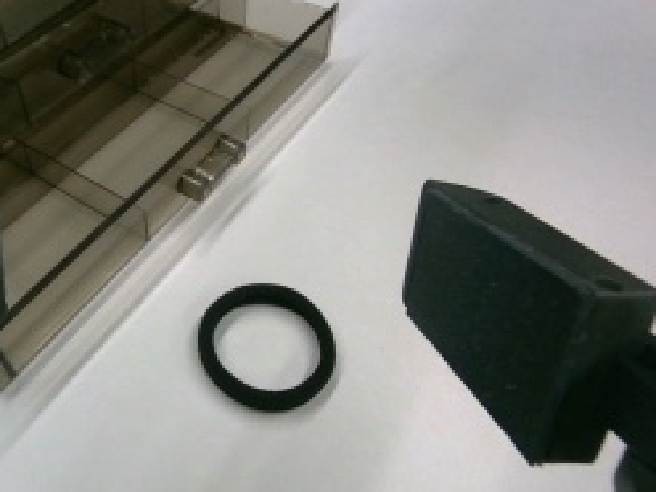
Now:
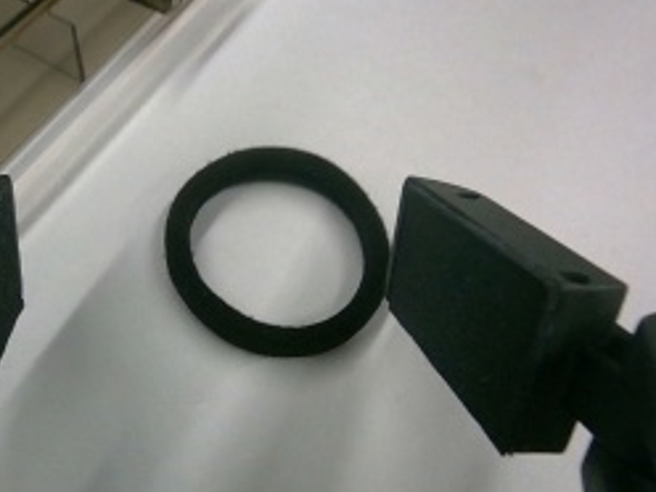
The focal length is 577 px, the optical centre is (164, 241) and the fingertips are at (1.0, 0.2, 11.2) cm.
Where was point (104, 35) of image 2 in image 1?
[160, 211]
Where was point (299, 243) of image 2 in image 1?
[281, 344]
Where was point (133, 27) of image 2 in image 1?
[177, 208]
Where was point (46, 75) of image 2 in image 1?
[124, 234]
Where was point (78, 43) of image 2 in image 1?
[145, 218]
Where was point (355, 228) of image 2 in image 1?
[316, 334]
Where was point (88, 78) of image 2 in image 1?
[150, 237]
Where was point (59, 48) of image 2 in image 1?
[134, 219]
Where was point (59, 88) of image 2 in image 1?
[133, 244]
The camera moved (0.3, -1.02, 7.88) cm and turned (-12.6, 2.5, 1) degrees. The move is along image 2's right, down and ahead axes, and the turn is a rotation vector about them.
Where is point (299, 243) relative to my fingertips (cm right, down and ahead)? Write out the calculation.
In image 1: (281, 344)
Lens distortion: small
With the camera's turn undone = (281, 344) rotated by (12.6, -2.5, -1) degrees = (254, 214)
Disparity in x = 254 − 299 = -45 px
Pixels from centre = 254 − 164 = 90 px
Depth = (focal length × move right − pixels from centre × move ahead) / disparity = (577 × 0.3 − 90 × 7.88) / (-45) = (173.1 − 709.2) / (-45) = -536.1 / (-45) = 11.9 cm
Right of the camera = (x − centre x) × depth / focal length = (299 − 164) × 11.9 / 577 = 2.8 cm
Down from the camera = (y − centre y) × depth / focal length = (243 − 241) × 11.9 / 577 = 0.0 cm
Offset = (right, down, depth) − fingertips = (2.8, 0.0, 11.9) − (1.0, 0.2, 11.2) = (1.8, -0.2, 0.7) cm
Is that point where the fingertips would close? maybe
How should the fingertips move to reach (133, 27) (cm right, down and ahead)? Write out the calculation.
In image 1: (177, 208)
Lens distortion: small
With the camera's turn undone = (177, 208) rotated by (12.6, -2.5, -1) degrees = (150, 77)
Disparity in y = 77 − 27 = 50 px
Pixels from centre = 77 − 241 = -164 px
Depth = (focal length × move down − pixels from centre × move ahead) / disparity = (577 × (-1.02) − (-164) × 7.88) / 50 = (-588.54 − (-1292.32)) / 50 = 703.78 / 50 = 14.1 cm
Right of the camera = (x − centre x) × depth / focal length = (133 − 164) × 14.1 / 577 = -0.8 cm
Down from the camera = (y − centre y) × depth / focal length = (27 − 241) × 14.1 / 577 = -5.2 cm
Offset = (right, down, depth) − fingertips = (-0.8, -5.2, 14.1) − (1.0, 0.2, 11.2) = (-1.8, -5.4, 2.9) cm
Is that point where the fingertips would close? no
